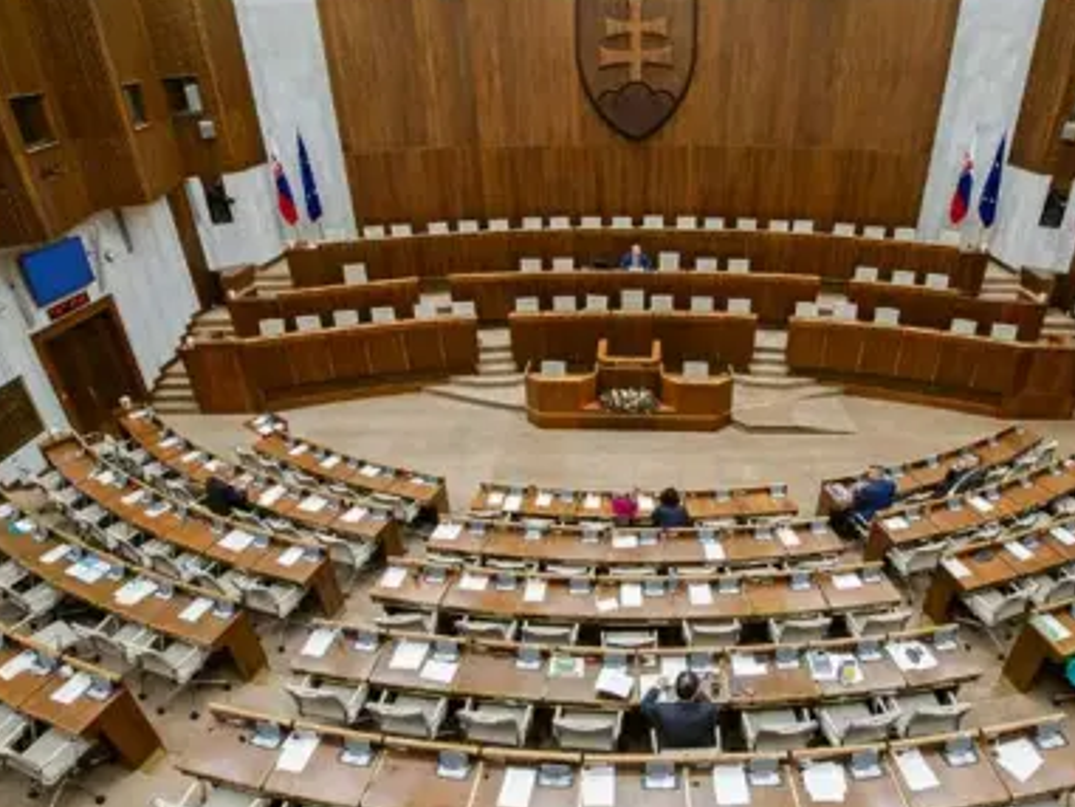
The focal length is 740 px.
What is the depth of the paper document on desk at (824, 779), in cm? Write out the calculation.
Opposite edges: (802, 782), (847, 782)
Physical span ~ 33.5 cm
Apparent span = 847 - 802 = 45 px
Distance from the camera = focal length * physical span / apparent span = 740 * 33.5 / 45 = 550.9 cm
